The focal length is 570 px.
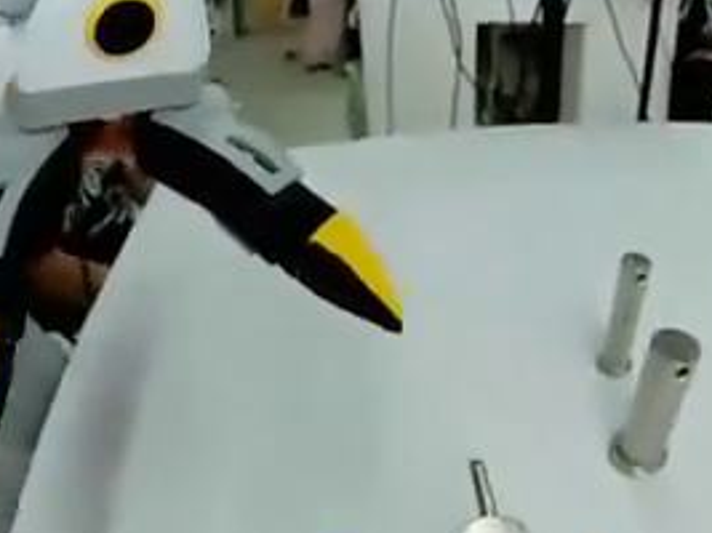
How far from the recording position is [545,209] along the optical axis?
0.394 metres

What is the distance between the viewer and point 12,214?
16.5 cm

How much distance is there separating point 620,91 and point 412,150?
166.7 centimetres

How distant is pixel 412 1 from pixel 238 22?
3.431 metres

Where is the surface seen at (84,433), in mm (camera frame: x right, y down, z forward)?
(-143, 82, 260)

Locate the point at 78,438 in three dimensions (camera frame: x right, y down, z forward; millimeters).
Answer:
(-145, 84, 257)

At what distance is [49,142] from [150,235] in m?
0.246

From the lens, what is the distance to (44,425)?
0.928ft

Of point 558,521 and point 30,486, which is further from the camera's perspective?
point 30,486

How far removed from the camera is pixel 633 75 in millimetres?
1769

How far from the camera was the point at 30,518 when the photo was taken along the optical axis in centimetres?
21.6

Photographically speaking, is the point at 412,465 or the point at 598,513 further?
the point at 412,465

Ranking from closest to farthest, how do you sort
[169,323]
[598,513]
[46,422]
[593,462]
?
[598,513]
[593,462]
[46,422]
[169,323]

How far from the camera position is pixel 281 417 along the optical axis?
256 mm

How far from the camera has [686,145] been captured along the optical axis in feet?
1.590

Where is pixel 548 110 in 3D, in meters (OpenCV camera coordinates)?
(0.288, -0.244, 0.814)

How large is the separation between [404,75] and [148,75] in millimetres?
1869

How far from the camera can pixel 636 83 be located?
5.838 feet

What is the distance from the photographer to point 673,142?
1.615 ft

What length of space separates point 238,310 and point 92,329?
101 millimetres

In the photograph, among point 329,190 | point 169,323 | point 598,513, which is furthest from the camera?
point 329,190

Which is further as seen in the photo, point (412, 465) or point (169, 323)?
point (169, 323)

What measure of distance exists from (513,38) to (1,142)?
7.766ft
